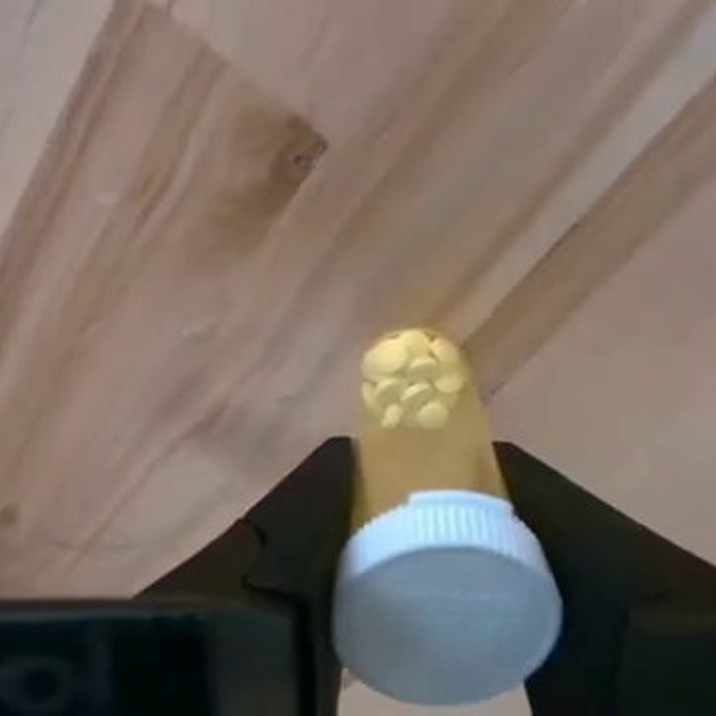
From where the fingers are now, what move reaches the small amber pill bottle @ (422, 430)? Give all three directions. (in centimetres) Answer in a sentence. I'd say 0.2cm to the left, 1.2cm up and 0.8cm back.
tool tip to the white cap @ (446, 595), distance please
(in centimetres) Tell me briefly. 3.9cm, roughly.
